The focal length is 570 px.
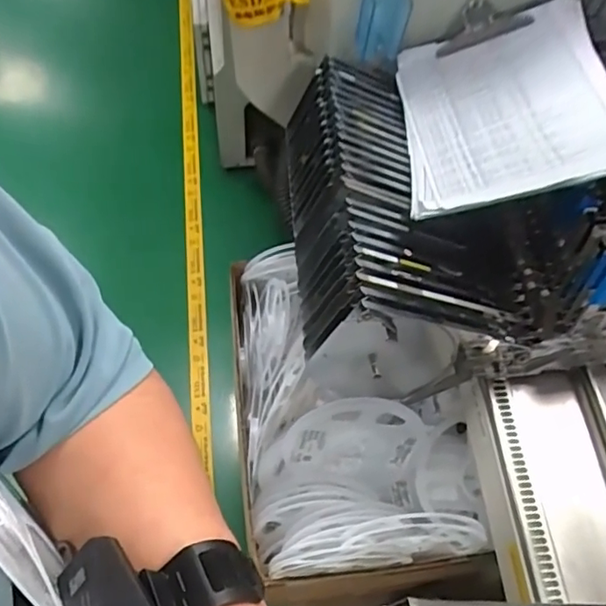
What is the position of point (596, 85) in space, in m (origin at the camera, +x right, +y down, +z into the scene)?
(0.321, -0.236, 0.654)

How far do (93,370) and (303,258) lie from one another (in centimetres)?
40.8

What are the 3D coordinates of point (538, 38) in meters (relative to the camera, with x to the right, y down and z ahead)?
(0.286, -0.321, 0.730)

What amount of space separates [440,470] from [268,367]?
285 mm

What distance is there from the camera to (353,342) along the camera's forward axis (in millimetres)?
625

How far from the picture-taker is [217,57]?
5.451ft

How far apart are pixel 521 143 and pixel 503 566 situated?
46.6 centimetres

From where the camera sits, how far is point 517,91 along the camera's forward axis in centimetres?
70.1

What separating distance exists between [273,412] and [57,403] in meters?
0.469

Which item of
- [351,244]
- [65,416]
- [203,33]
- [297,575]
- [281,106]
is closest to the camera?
[65,416]

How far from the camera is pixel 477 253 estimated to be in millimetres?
657

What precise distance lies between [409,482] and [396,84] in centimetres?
53.1

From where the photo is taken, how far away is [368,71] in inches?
31.06

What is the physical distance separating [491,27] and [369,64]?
0.509ft

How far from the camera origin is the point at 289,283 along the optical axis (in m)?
0.896

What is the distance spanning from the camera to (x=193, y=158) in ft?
6.401

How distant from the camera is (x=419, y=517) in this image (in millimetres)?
632

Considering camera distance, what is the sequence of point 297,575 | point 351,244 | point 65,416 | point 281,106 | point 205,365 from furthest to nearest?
point 205,365, point 281,106, point 297,575, point 351,244, point 65,416

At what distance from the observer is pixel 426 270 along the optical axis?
62.6 centimetres

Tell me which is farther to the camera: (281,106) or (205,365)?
(205,365)

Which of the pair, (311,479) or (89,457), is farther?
(311,479)

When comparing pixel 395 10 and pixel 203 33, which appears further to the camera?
pixel 203 33

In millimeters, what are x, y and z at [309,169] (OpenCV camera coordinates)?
(7, -167, 735)
